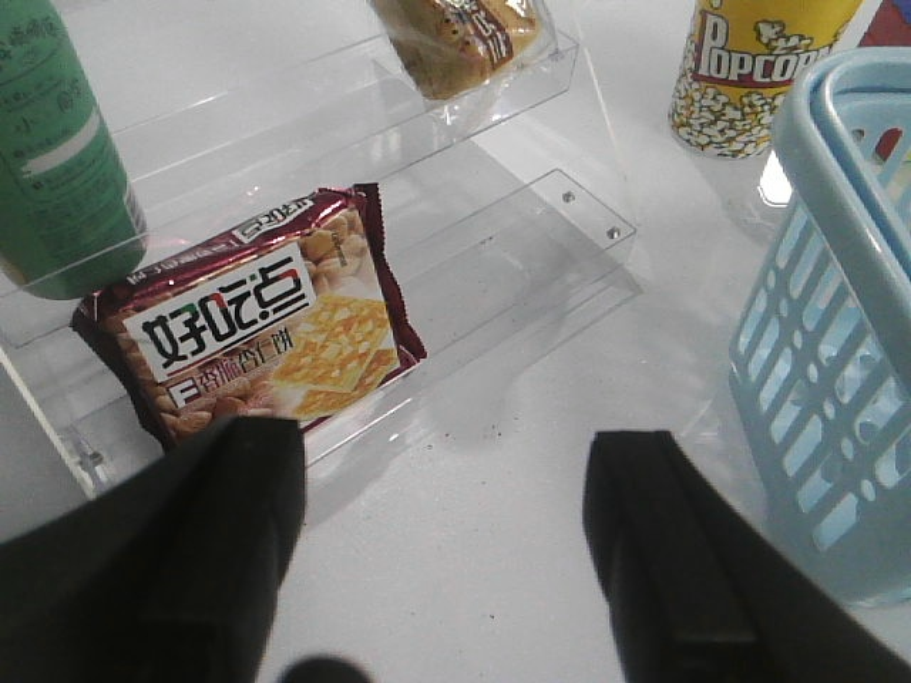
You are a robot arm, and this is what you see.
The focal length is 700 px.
### Width of the maroon cracker packet near 276,319 please.
13.5 centimeters

### At what distance from the camera does the green bottle near 71,216 appear?
28.8 centimeters

### How do the popcorn cup near 748,50 and the maroon cracker packet near 276,319 compare, which is closer to the camera?
the maroon cracker packet

